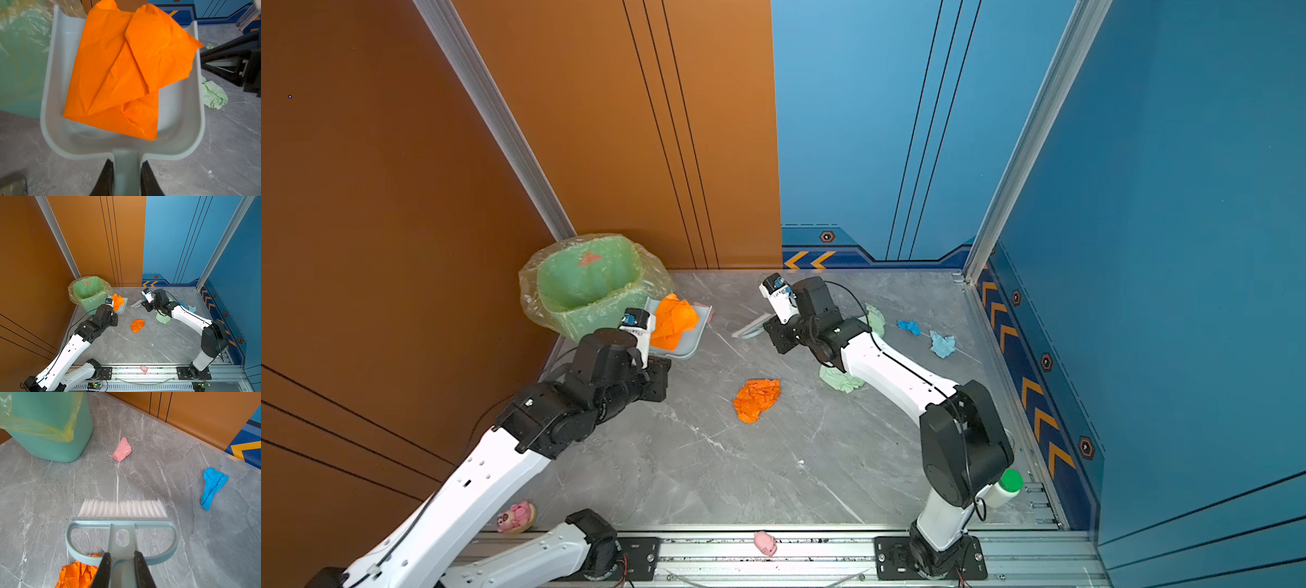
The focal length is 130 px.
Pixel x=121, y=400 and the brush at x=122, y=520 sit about 57 cm from each other.
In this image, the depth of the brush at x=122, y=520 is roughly 12 cm.
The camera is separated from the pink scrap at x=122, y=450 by 39 cm.
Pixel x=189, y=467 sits 36 cm from the camera.
